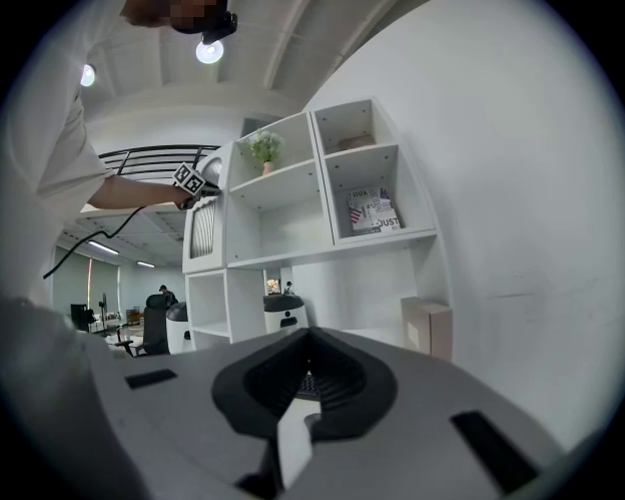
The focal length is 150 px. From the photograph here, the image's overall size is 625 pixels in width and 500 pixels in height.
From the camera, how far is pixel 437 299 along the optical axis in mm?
356

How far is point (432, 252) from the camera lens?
37.4cm

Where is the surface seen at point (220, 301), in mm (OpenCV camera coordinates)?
(-501, 279, 726)

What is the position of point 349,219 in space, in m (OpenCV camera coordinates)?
(0.154, -0.127, 0.619)

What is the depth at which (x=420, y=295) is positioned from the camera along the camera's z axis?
0.49 m

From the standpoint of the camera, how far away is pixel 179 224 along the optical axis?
2575 mm

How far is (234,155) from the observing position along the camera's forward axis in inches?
24.45

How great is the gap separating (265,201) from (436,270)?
726 millimetres

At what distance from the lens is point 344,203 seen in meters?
0.64

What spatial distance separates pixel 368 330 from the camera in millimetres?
555

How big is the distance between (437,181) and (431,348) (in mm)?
545

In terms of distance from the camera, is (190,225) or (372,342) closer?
(372,342)

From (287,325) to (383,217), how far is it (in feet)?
3.88

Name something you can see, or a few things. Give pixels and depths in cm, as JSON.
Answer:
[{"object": "shelves", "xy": [280, 215], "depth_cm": 75.3}]

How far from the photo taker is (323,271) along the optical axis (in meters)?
1.34

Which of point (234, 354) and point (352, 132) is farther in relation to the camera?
point (352, 132)

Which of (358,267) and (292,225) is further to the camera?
(358,267)

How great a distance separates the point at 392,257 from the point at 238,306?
0.73 metres
